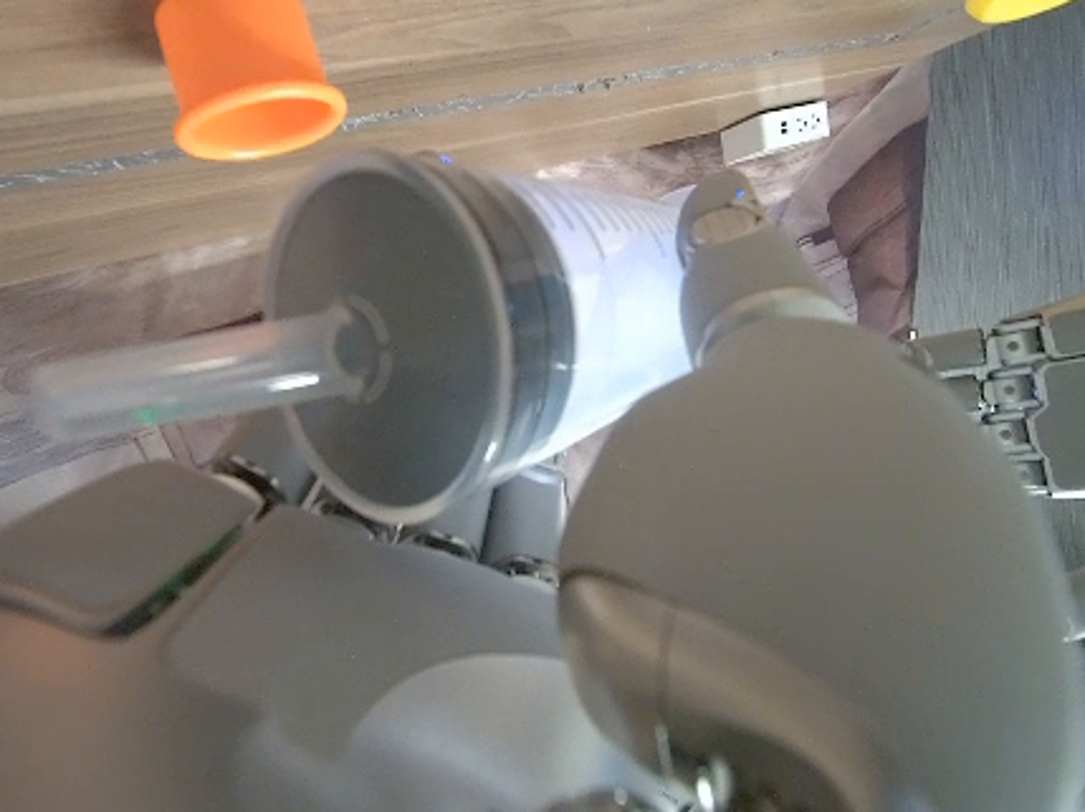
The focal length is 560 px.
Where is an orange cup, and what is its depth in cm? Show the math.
Pixel: (239, 39)
Edge pixels: (171, 72), (315, 46)
Span in pixels = √((315 − 171)² + (72 − 46)²) = 146 px
Real span ≈ 4.6 cm
Distance = focal length × real span / span in pixels = 560 × 4.6 / 146 = 17.6 cm
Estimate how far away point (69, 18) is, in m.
0.18
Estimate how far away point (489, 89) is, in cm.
36.4
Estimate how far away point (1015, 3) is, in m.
0.42
